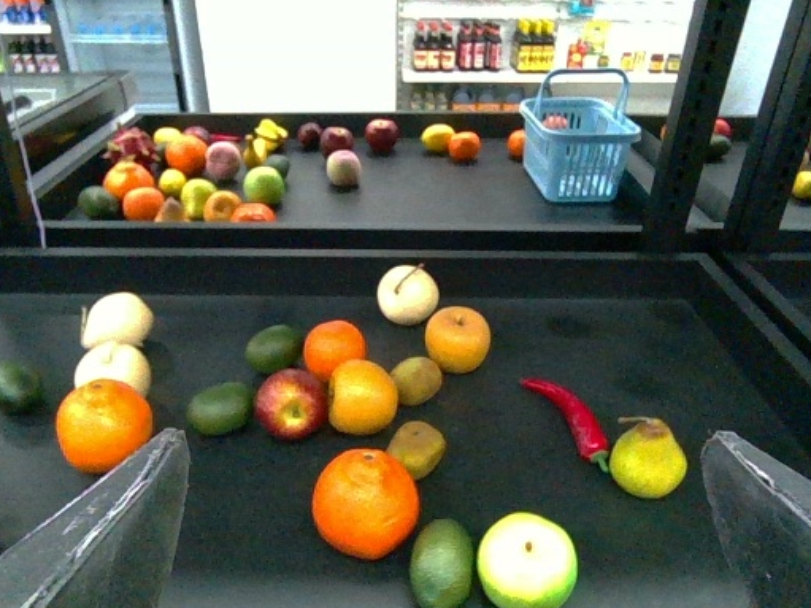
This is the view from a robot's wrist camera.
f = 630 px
the apple_width	8.0 centimeters
depth to the yellow fruit	71.6 centimeters
foreground pick, the shelf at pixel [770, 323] vs the apple	the apple
